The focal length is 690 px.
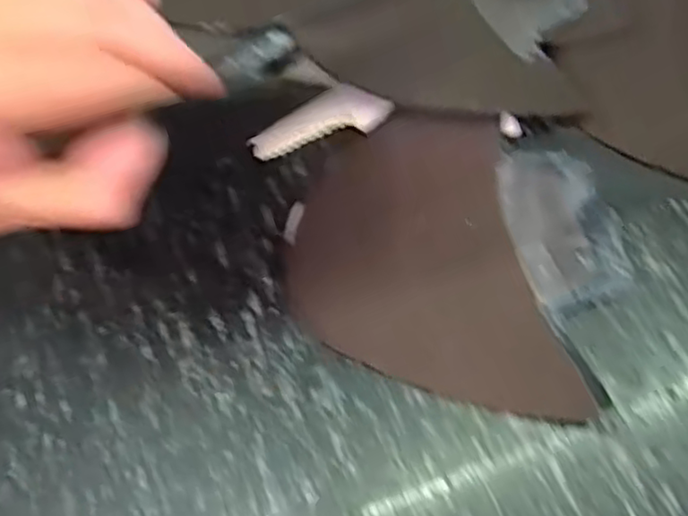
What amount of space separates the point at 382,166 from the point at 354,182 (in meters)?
0.017

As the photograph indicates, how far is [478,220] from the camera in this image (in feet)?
1.092

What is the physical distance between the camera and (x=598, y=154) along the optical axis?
1.164ft

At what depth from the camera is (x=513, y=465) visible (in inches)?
11.13

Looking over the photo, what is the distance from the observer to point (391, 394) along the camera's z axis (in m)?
0.299

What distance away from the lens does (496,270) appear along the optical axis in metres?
0.323

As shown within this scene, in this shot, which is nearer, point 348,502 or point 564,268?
point 348,502

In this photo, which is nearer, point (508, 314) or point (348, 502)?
point (348, 502)

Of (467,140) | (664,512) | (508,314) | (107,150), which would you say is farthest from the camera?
(467,140)

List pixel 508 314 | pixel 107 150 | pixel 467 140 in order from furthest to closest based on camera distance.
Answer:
pixel 467 140, pixel 508 314, pixel 107 150

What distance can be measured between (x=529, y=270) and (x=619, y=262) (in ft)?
0.139

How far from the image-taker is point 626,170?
1.156ft

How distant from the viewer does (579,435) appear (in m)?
0.290

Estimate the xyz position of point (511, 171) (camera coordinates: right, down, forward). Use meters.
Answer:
(0.084, -0.043, 0.345)

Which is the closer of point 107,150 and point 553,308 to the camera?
point 107,150

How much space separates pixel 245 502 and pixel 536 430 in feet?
0.408

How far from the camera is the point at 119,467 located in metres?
0.286

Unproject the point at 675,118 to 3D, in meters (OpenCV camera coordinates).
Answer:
(0.169, -0.071, 0.352)

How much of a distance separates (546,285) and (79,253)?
22.2 cm

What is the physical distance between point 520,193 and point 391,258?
2.87 inches

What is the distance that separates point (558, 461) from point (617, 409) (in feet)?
0.120

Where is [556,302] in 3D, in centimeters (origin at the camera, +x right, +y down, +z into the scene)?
(9.8, 2.0, 31.7)

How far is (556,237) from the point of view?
33.2cm
